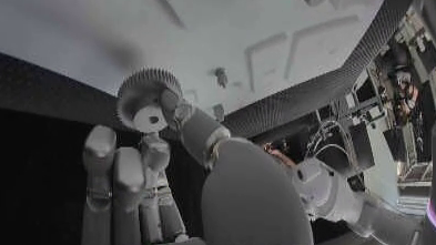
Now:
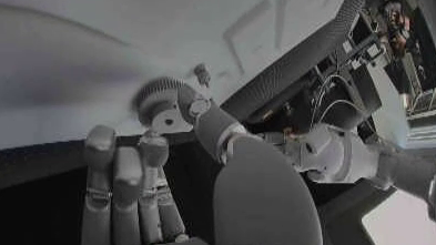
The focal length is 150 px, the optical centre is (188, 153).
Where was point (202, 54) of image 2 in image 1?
[224, 60]
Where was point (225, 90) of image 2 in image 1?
[236, 100]
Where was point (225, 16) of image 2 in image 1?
[250, 35]
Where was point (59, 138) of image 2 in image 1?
[88, 82]
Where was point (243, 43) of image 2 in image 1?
[259, 63]
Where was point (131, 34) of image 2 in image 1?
[185, 20]
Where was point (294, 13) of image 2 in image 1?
[305, 52]
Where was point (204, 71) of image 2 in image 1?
[224, 74]
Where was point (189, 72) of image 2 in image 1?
[210, 71]
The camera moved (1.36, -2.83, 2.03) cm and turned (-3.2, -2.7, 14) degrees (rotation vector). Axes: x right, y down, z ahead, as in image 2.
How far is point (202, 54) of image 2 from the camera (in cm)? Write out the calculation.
Same point in image 1: (224, 60)
Lens distortion: too large to triangulate
Depth by eye: about 13.4 cm
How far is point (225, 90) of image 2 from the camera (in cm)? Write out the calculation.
Same point in image 1: (236, 100)
Lens distortion: too large to triangulate
Depth by eye: about 24.6 cm
